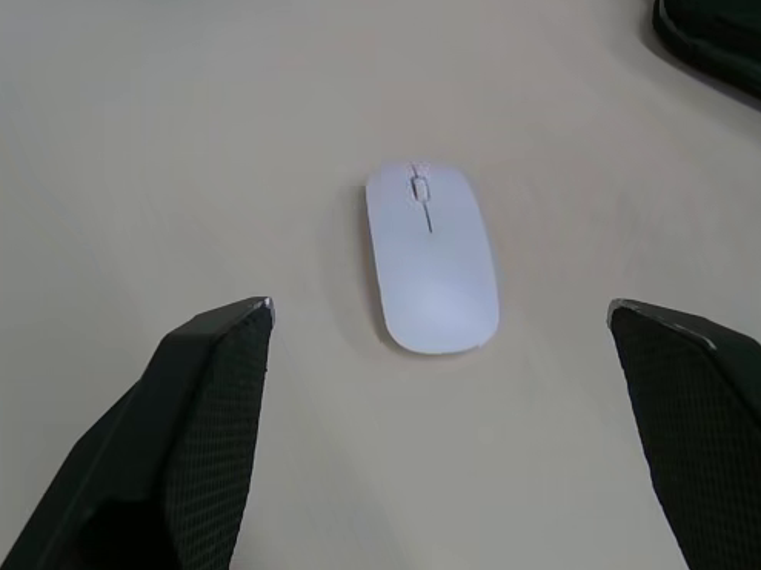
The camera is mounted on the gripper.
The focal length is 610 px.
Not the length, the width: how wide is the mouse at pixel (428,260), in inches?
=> 2in
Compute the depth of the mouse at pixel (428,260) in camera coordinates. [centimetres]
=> 28cm
